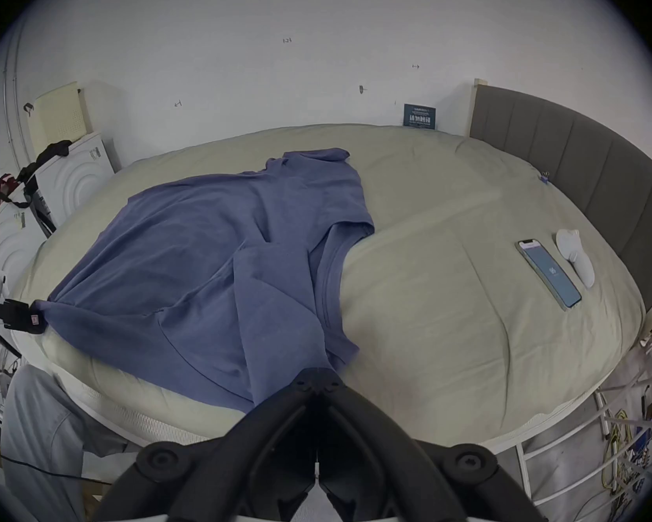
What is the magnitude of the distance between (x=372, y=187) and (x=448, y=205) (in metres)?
0.142

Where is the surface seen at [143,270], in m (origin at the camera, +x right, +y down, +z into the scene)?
(-0.260, 0.009, 0.247)

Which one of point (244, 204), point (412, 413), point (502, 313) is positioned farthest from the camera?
point (244, 204)

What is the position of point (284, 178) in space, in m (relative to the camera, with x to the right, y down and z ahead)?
(-0.080, -0.161, 0.409)

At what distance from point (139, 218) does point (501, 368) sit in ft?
2.124

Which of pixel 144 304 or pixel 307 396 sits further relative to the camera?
pixel 144 304

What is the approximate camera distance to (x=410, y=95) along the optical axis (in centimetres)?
86.7

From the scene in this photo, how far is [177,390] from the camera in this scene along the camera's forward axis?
152mm

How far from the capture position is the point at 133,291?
0.222 metres

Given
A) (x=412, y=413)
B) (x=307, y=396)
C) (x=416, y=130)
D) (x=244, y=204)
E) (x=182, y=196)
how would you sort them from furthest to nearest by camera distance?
(x=416, y=130), (x=182, y=196), (x=244, y=204), (x=412, y=413), (x=307, y=396)

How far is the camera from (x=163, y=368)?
161 mm

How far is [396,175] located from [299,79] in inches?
33.25

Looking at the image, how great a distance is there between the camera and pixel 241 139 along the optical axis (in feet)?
2.691

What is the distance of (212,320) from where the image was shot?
19.3 cm

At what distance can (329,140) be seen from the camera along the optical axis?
65.4 cm

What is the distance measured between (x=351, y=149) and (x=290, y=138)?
273 millimetres

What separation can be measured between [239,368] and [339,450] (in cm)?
12.6

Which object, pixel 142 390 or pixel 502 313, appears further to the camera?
pixel 502 313

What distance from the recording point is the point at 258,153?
1.977 feet

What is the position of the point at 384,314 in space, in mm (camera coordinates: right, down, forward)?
(58, 52, 210)

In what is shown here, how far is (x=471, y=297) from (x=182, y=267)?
0.361 meters

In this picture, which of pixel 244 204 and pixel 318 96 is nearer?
pixel 244 204

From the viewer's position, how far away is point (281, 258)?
0.238 metres
